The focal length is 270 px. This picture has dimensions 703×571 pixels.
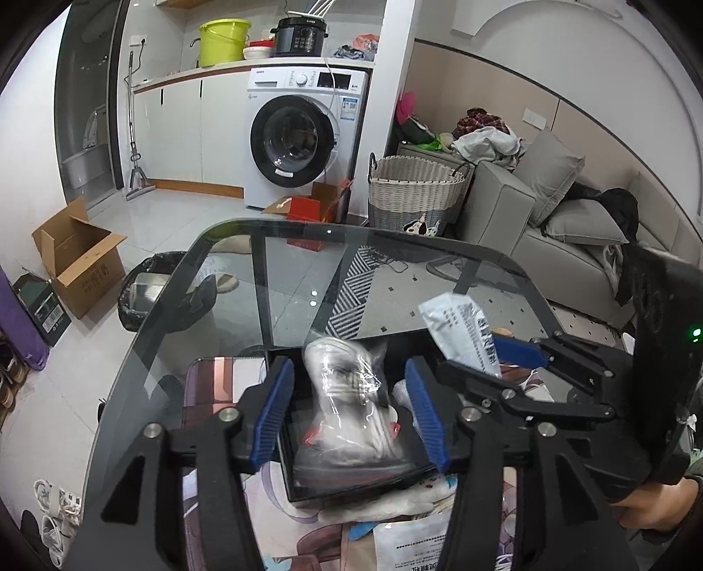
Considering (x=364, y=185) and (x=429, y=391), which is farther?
(x=364, y=185)

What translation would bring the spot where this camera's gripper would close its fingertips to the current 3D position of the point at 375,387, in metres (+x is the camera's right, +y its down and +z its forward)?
(0.019, 0.036, 0.062)

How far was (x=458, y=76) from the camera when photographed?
1185mm

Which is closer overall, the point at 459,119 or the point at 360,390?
the point at 360,390

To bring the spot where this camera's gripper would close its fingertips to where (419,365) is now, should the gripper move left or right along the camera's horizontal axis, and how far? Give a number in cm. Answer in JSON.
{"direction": "right", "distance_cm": 3.0}

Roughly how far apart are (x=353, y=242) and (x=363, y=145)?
895mm

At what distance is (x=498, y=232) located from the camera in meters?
1.045

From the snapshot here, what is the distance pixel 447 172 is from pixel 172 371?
4.669 feet

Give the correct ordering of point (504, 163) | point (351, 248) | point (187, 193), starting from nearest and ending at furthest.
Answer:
1. point (351, 248)
2. point (504, 163)
3. point (187, 193)

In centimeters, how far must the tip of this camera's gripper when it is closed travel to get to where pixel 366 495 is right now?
12.4

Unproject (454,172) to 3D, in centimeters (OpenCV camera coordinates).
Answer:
(53.7, -61.5, 122.0)

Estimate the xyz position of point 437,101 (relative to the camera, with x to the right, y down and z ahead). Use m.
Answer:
(0.551, -1.203, 1.329)

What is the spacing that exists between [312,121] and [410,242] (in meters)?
0.887

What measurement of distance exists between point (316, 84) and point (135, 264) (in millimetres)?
1183

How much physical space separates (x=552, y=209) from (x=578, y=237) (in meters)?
0.219

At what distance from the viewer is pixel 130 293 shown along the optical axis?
17.73 inches

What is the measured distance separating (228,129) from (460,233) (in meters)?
1.478

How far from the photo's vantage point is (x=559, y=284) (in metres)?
1.098

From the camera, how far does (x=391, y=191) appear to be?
3.288 feet

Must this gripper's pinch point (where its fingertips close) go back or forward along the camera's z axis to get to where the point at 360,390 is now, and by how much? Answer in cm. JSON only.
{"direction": "forward", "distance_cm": 5.6}

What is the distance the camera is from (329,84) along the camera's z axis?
959 mm

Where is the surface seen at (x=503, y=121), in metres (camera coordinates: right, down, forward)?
(0.915, -1.023, 1.179)

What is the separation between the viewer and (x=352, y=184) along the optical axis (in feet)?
4.310

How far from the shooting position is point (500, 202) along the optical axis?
0.958 meters

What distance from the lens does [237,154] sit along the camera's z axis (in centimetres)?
135.9

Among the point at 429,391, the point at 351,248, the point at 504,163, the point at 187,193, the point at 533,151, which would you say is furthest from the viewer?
the point at 187,193

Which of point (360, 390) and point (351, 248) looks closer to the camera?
point (360, 390)
